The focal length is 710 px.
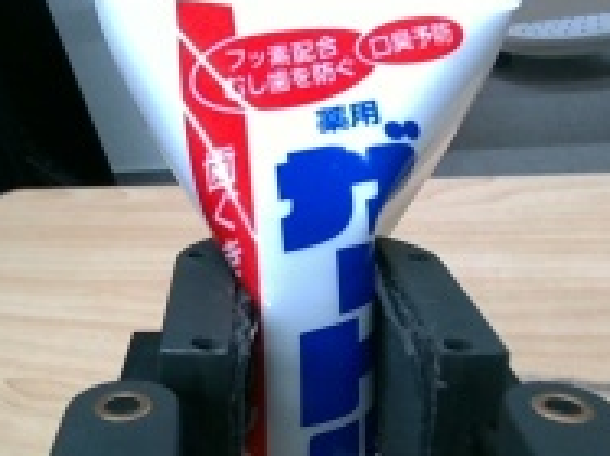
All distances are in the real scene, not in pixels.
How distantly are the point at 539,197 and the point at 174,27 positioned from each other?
0.31m

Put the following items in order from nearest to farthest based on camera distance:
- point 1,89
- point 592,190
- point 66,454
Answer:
point 66,454
point 592,190
point 1,89

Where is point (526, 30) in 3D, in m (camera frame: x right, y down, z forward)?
(0.527, -0.472, 1.766)

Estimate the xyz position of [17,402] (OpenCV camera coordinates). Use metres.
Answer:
(-0.138, 0.084, 0.326)

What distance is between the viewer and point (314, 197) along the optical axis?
0.09m

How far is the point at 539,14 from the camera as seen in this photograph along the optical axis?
1283 millimetres

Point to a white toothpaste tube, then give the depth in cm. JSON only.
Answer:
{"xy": [321, 167], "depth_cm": 9.0}

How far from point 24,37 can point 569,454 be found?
1.40 metres

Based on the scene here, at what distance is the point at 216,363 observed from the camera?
75 millimetres

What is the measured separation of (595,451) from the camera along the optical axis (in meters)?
0.07

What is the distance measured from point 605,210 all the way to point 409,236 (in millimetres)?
92

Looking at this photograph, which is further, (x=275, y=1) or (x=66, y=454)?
(x=275, y=1)

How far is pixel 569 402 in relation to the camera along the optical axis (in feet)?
0.24

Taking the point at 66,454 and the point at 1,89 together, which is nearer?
the point at 66,454

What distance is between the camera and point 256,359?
0.298 feet

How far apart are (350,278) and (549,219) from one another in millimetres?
285

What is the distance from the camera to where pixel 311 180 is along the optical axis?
0.09 m

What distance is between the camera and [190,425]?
0.250ft
